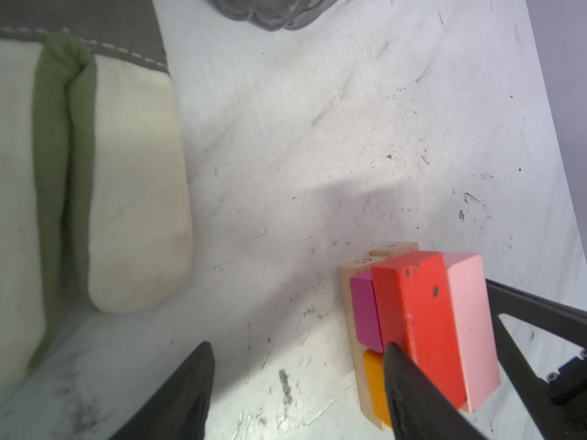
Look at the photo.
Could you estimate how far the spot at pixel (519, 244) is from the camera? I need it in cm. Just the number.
23.3
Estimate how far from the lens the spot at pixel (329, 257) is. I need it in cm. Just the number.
13.1
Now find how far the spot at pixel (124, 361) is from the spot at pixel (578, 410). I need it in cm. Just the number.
19.8
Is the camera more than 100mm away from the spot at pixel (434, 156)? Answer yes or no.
yes
